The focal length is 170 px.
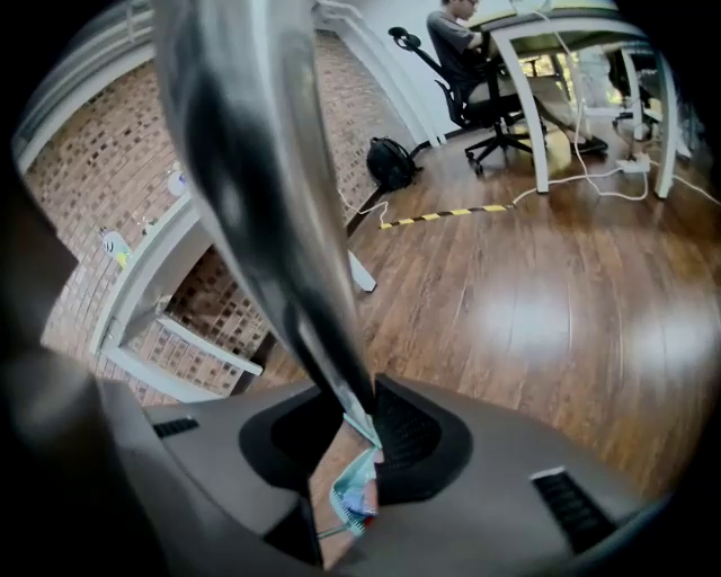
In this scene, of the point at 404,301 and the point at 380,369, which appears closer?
the point at 380,369

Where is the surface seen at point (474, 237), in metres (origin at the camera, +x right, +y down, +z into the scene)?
(0.504, -0.208, 0.639)

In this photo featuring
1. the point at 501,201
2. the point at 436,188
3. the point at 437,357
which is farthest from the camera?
the point at 436,188

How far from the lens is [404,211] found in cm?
116.0

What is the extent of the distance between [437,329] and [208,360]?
123.9 centimetres

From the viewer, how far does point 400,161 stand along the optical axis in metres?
1.35

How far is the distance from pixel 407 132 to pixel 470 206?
2.25 meters

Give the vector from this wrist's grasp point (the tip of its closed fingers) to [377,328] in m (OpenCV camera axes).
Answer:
(0.083, 0.122, 0.557)

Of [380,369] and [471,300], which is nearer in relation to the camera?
[471,300]

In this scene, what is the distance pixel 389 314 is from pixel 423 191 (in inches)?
43.46

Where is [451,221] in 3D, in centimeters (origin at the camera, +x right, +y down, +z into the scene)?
(48.2, -33.2, 79.2)

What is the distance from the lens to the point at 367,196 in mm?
1559

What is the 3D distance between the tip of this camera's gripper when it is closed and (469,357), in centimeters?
45.4

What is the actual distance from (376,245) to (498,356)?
89.3cm

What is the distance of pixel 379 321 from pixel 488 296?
411mm

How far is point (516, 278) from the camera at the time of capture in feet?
1.41

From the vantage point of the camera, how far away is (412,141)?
6.837 ft

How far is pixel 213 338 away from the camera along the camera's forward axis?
2.643ft

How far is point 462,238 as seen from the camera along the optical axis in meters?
0.68

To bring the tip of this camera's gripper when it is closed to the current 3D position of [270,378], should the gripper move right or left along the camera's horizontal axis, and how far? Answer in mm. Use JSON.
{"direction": "left", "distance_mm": 510}

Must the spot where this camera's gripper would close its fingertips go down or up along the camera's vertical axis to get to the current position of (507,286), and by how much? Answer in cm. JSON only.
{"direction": "up", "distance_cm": 4.7}

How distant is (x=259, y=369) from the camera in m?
0.92

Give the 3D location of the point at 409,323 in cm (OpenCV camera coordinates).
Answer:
(18.3, 14.1, 59.0)

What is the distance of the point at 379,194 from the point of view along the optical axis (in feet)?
5.41

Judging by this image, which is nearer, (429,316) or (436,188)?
(429,316)

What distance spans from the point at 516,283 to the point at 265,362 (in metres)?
1.37

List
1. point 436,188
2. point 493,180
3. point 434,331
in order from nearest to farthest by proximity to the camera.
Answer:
point 434,331
point 493,180
point 436,188
